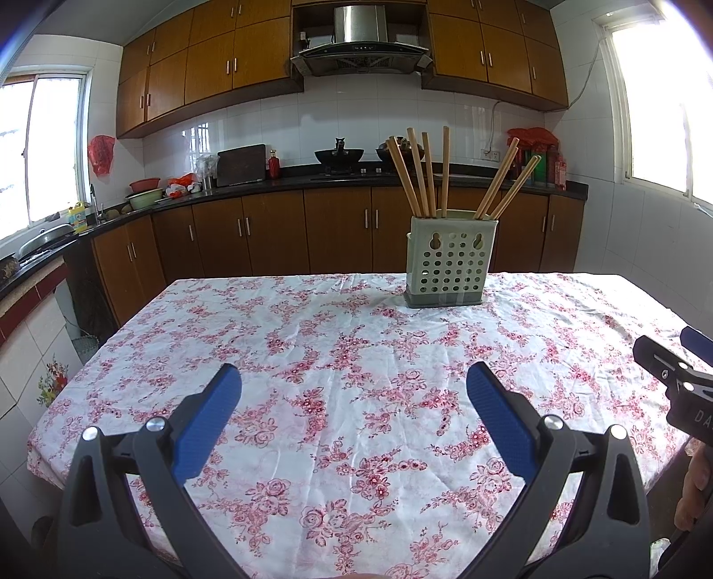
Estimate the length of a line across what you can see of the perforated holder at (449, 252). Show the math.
Physical size ≈ 15.4 cm
Opposite edges: (448, 306), (453, 209)
Apparent size = √((453 − 448)² + (306 − 209)²) = 97 px
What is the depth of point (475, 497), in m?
0.151
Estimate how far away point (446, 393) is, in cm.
25.7
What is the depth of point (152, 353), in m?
0.310
